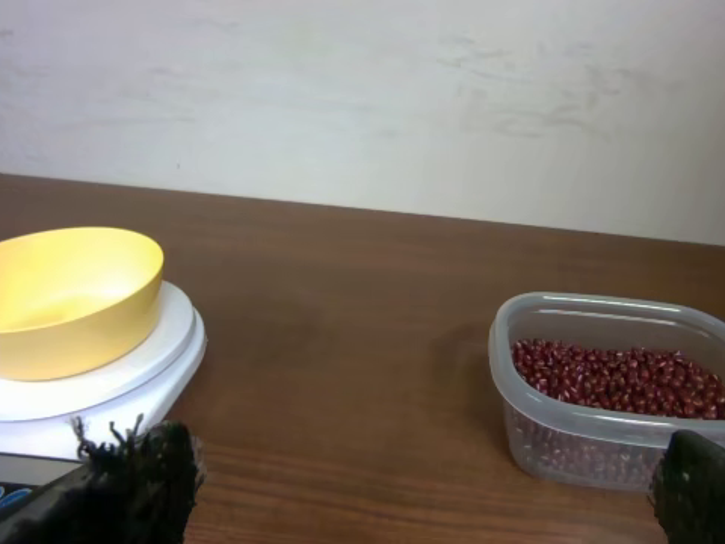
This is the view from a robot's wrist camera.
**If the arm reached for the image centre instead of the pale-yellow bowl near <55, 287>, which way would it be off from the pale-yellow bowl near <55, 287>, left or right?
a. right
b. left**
a.

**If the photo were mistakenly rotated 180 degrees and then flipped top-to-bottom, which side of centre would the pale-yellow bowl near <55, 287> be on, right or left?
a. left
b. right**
b.

